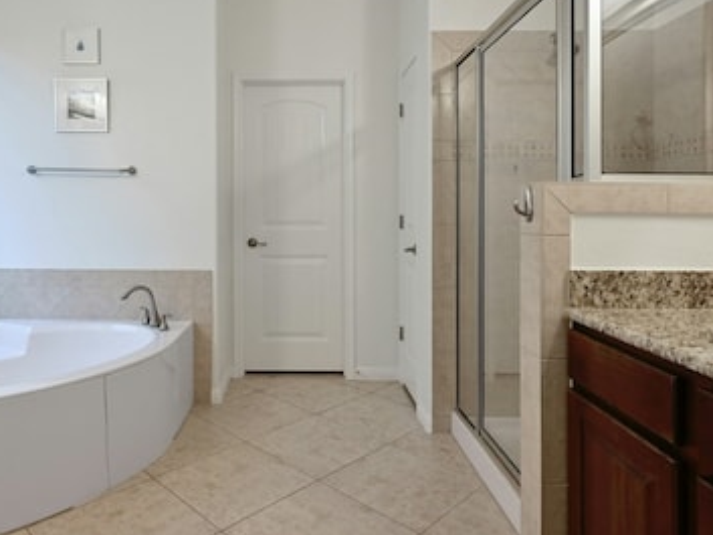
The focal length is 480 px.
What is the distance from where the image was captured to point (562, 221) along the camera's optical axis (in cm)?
130

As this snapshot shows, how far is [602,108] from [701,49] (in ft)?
1.24

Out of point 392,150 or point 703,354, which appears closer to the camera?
point 703,354

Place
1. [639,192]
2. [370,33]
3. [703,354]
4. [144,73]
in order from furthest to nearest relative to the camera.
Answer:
1. [370,33]
2. [144,73]
3. [639,192]
4. [703,354]

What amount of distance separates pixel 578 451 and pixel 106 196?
2.42 metres

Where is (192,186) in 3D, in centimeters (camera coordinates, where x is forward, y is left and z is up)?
(254, 93, 46)

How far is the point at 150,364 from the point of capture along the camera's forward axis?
2.05m

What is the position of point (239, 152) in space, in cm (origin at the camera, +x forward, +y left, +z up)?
(297, 79, 76)

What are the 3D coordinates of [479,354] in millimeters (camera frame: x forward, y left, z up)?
(2269, -511, -358)

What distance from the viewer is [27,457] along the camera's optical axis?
1623mm

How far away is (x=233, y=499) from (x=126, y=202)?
161 cm

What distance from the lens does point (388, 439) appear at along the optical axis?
8.00 feet

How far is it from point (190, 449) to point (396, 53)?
8.29 ft

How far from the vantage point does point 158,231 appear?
2554mm

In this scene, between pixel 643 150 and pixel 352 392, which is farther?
pixel 352 392

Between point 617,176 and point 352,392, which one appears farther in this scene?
point 352,392

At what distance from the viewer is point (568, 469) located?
1365 millimetres

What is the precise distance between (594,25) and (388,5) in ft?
6.51

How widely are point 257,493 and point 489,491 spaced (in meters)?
0.90

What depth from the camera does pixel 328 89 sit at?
9.86 feet

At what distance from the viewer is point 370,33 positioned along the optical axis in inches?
116

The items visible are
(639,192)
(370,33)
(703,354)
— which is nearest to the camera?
(703,354)

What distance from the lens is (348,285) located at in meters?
3.14
